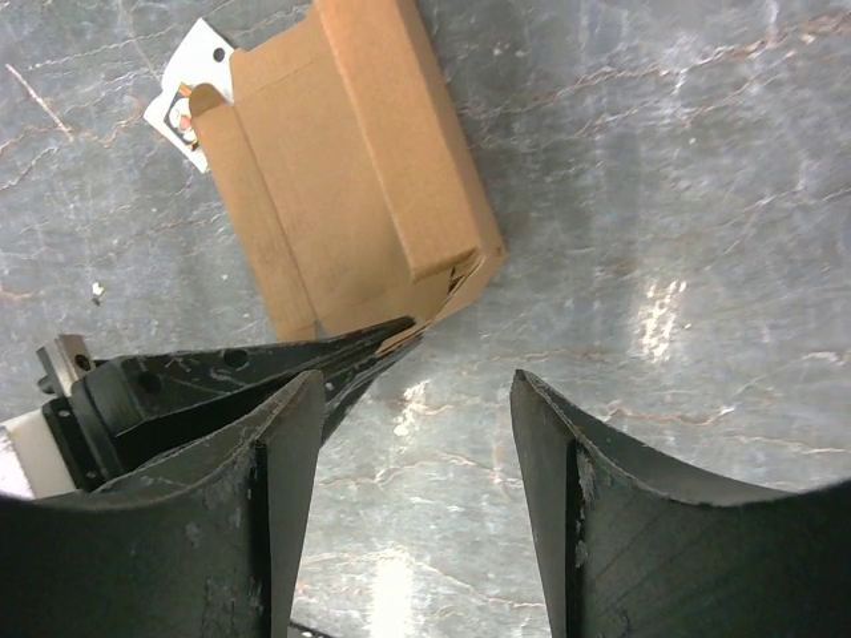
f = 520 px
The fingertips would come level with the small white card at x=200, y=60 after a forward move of 209 millimetres.
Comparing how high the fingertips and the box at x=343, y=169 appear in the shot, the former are lower.
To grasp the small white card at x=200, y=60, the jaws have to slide left.
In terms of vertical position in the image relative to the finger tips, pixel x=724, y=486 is further down.
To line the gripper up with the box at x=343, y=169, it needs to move 37 millimetres to the left.
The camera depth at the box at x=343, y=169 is 267 millimetres.
